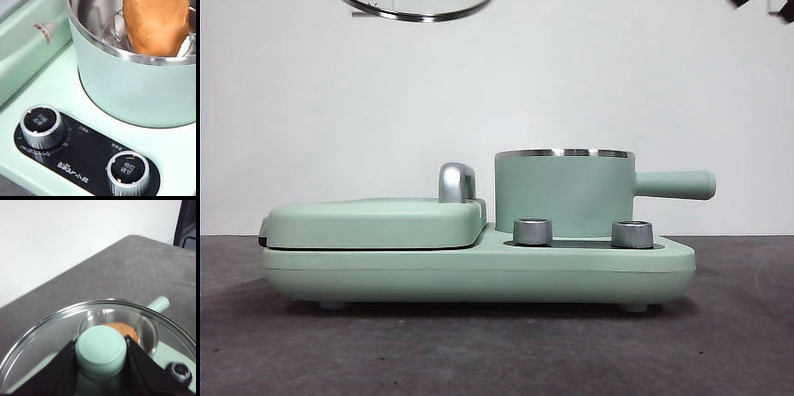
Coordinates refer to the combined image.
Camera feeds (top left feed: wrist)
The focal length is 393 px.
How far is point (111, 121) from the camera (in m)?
0.35
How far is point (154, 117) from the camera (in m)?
0.34
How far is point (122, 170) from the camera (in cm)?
30.1
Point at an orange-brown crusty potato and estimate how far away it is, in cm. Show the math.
Location: (156, 10)
Edges: (122, 10), (189, 10)
Size in pixels = 189 - 122 = 67 px
Physical size ≈ 5.4 cm
Depth = focal length × physical size / size in pixels = 393 × 5.4 / 67 = 31.7 cm
